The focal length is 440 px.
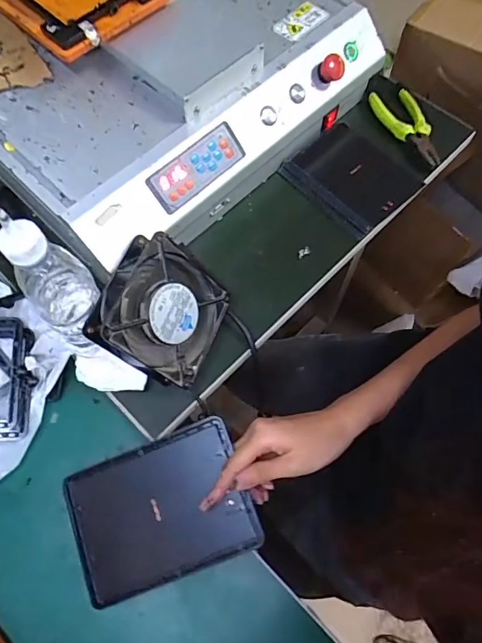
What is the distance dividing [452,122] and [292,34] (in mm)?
252

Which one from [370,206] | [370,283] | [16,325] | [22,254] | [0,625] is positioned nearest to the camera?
[22,254]

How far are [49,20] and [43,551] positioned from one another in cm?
54.3

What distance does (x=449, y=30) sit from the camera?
38.63 inches

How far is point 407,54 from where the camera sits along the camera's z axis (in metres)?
0.926

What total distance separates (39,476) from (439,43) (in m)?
1.062

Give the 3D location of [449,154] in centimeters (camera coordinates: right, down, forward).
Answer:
(27.6, -22.0, 58.7)

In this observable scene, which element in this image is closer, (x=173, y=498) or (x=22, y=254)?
(x=22, y=254)

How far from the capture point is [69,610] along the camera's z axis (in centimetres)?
41.9

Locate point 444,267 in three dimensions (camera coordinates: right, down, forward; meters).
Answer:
(0.395, -0.105, 0.862)

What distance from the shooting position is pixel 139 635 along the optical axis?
1.357 feet

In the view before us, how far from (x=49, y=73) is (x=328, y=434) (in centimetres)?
49.4

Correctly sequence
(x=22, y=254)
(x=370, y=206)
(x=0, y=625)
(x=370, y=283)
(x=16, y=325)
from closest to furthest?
(x=22, y=254), (x=0, y=625), (x=16, y=325), (x=370, y=206), (x=370, y=283)

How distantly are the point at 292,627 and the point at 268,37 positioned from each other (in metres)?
0.630

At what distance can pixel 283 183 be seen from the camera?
592mm

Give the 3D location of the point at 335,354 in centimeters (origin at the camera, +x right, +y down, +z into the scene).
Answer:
(14.6, 5.1, 68.6)

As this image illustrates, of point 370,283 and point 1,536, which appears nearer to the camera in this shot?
point 1,536

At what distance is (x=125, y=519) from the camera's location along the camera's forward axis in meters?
0.410

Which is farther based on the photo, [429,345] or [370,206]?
[370,206]

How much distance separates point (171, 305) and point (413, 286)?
696 millimetres

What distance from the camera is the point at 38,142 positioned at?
0.472m

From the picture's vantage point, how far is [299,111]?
517 mm

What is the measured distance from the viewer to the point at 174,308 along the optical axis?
0.443 meters
